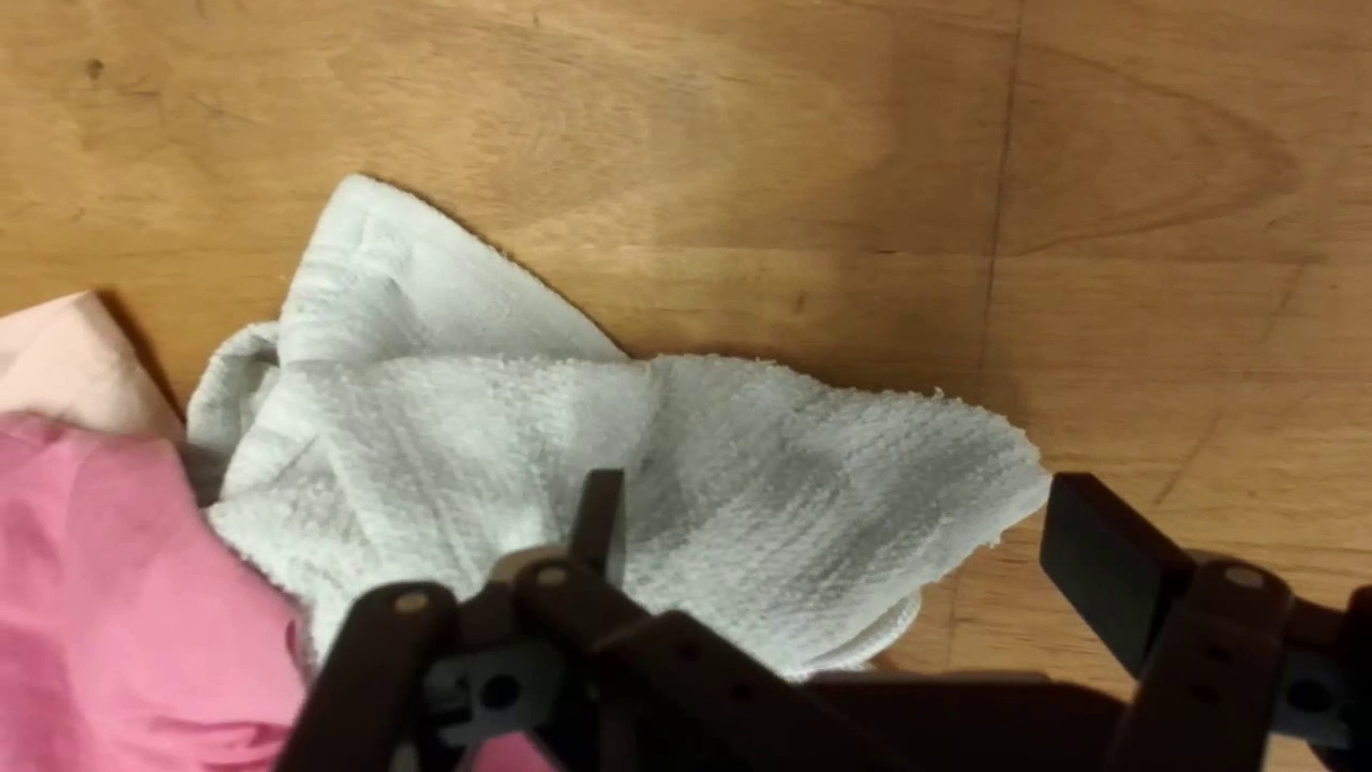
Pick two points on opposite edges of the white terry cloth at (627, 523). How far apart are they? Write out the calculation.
True span: about 19.4 cm
Edge pixels: (209, 366), (905, 627)
Apparent span = sqrt((905 - 209)^2 + (627 - 366)^2) = 743 px
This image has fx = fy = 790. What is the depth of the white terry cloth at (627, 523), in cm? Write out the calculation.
Depth = focal length * true span / apparent span = 790 * 19.4 / 743 = 20.6 cm
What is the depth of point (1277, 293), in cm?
20.3
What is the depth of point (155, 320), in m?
0.235
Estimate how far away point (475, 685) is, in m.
0.111
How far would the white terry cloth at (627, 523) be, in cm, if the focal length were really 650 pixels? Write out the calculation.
Depth = focal length * true span / apparent span = 650 * 19.4 / 743 = 17.0 cm
